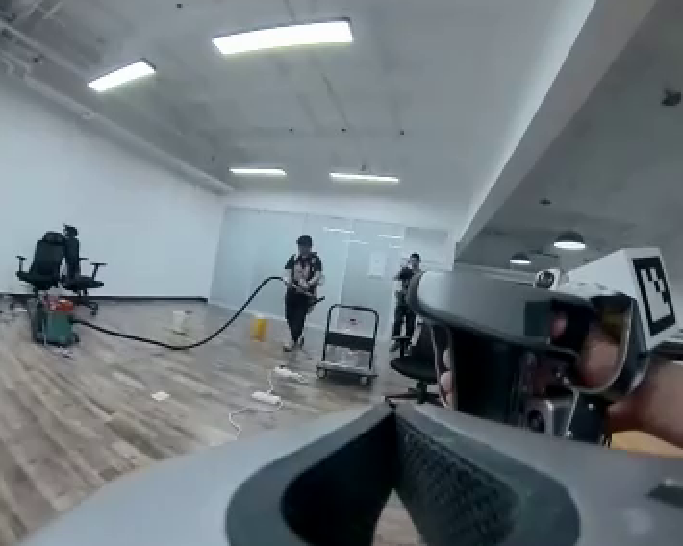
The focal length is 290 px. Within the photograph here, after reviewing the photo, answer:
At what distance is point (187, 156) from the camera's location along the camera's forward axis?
5077mm

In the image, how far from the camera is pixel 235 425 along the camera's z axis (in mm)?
1832

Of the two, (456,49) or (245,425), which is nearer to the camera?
(245,425)

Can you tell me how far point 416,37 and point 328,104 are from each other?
1.935 metres

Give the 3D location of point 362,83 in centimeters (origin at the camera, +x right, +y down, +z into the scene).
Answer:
(22.3, -257.2, 349.1)

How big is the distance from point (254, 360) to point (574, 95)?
3.668 metres

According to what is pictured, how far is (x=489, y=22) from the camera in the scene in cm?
200.0

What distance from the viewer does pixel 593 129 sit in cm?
260.1

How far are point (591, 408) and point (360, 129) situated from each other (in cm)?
527.4

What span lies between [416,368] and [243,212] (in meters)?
5.671

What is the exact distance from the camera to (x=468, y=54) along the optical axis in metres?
2.518

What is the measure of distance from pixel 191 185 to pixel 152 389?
16.543ft

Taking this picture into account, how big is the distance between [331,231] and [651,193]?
20.284 ft

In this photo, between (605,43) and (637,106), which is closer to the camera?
(605,43)

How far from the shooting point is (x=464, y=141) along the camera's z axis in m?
4.205

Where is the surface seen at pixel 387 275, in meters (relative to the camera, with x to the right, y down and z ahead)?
(0.917, 0.060, 5.721)

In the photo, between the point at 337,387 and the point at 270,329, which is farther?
the point at 270,329

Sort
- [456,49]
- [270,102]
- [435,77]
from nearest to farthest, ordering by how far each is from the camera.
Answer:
[456,49] → [435,77] → [270,102]

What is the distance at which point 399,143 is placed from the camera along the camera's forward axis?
190.01 inches

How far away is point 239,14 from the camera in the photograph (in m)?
2.471

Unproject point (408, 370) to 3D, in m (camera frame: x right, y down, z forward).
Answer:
(0.534, 0.800, 2.256)

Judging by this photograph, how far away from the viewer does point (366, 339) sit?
2882mm

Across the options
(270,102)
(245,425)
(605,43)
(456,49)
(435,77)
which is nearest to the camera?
(605,43)
